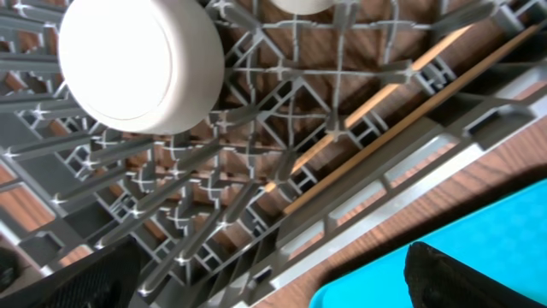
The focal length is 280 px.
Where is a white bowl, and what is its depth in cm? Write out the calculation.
Location: (140, 63)
Edge pixels: (59, 67), (223, 67)
Apparent size = 223 - 59 = 164 px
Actual size: about 11.3 cm
Distance = focal length * actual size / apparent size = 280 * 11.3 / 164 = 19.3 cm
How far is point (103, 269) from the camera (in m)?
0.075
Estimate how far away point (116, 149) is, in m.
0.240
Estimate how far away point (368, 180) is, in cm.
21.6
